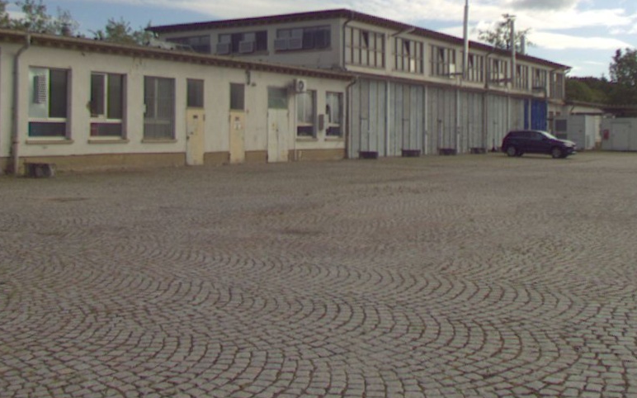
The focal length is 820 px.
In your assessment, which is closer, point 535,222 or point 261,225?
point 261,225

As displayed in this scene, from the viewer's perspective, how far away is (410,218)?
1329cm

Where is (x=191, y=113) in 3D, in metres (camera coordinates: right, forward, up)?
(-4.82, 30.85, 3.13)

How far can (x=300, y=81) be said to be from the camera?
36257 millimetres

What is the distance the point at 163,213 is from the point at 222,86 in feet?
61.3

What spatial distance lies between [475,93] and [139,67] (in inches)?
1311

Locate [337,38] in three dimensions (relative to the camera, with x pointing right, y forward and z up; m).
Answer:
(0.95, 40.82, 7.82)

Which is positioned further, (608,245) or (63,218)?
(63,218)

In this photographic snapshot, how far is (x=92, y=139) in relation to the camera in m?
27.1

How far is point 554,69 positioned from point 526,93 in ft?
27.5

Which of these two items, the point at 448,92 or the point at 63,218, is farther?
the point at 448,92

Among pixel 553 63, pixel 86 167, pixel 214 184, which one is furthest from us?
pixel 553 63

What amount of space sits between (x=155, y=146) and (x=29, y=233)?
60.3ft

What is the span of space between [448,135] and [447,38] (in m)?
6.12

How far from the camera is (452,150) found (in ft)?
160

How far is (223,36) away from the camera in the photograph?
1757 inches

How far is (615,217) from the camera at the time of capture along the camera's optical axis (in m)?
14.0

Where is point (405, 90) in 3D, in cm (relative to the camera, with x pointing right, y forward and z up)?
(505, 4757, 613)

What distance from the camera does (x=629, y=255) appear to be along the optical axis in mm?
9026

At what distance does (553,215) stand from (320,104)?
2521 cm

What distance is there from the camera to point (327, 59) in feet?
135

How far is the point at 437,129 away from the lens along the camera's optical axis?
169ft

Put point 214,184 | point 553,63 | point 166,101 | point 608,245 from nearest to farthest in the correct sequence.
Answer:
point 608,245 < point 214,184 < point 166,101 < point 553,63
